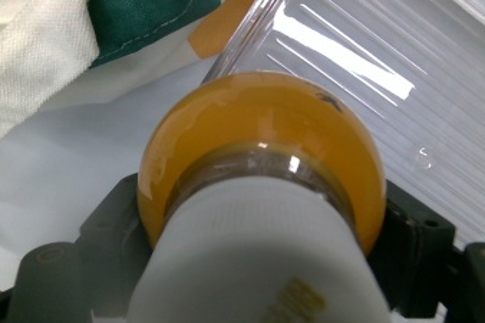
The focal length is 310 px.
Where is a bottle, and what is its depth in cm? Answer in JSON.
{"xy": [294, 144], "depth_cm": 7.3}
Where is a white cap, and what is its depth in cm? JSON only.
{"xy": [257, 277], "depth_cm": 5.1}
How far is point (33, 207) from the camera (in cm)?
23.0
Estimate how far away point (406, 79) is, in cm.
18.3
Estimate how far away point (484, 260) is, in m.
0.065
